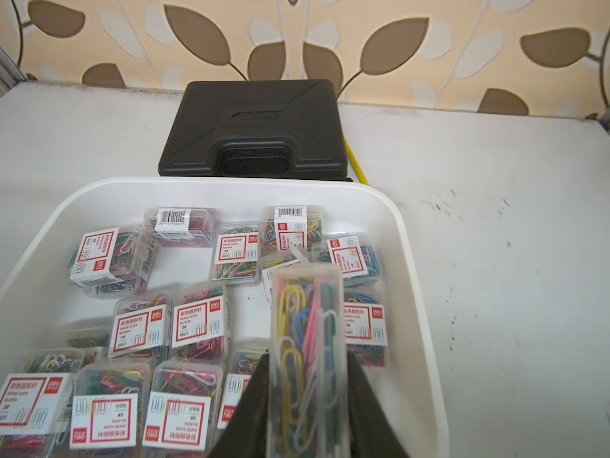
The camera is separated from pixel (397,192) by 370 mm.
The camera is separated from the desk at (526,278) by 303 mm.
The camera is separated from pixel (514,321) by 277 mm.
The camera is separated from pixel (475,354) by 260 mm.
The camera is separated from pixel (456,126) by 447 mm.
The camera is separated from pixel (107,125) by 455 mm.
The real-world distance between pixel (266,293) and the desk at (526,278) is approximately 302 mm.
